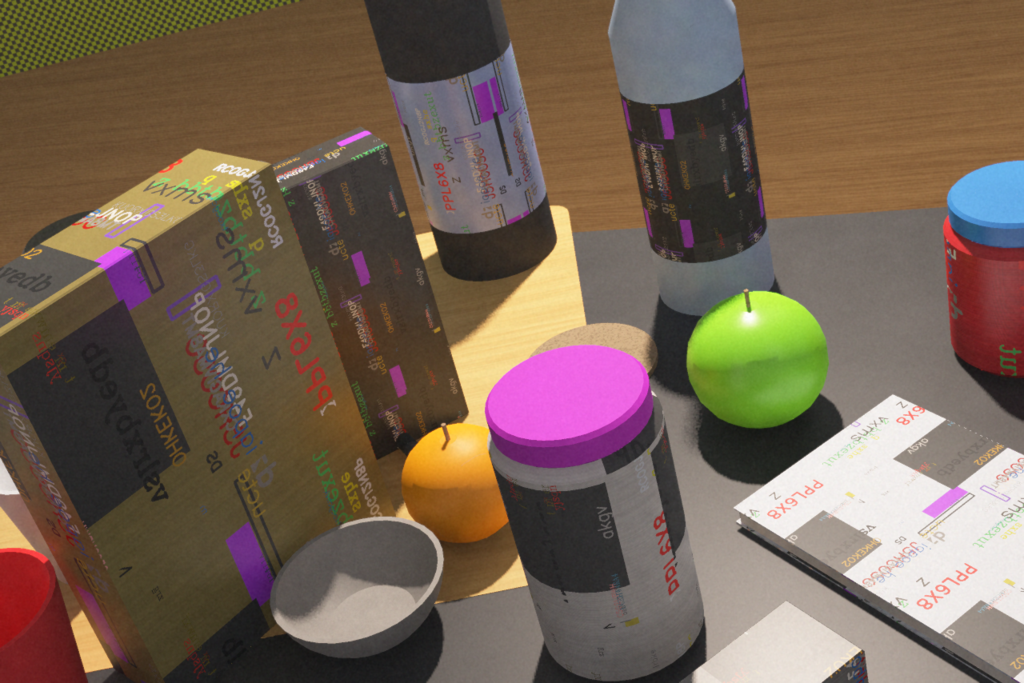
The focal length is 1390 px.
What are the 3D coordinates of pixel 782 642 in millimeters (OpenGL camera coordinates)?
(117, -130, -603)

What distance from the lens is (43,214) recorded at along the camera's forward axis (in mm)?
3167

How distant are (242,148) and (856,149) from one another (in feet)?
4.681

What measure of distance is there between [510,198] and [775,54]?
85.12 inches

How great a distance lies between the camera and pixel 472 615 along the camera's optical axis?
715mm

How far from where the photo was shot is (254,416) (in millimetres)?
700

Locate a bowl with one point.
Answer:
(359, 587)

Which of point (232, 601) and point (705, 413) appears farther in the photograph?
point (705, 413)

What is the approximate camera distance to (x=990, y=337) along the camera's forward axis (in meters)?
0.761

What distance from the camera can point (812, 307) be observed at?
876 millimetres

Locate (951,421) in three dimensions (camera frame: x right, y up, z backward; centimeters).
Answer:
(23.4, -4.3, -74.1)

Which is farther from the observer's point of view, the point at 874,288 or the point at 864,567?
the point at 874,288

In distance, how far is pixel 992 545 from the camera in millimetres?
659

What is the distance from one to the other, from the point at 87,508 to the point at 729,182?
1.391 ft

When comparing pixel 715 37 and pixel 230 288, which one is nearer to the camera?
pixel 230 288

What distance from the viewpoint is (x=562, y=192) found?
2.678 m

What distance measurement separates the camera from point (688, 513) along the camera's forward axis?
742 mm

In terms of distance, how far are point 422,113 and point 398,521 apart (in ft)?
1.030
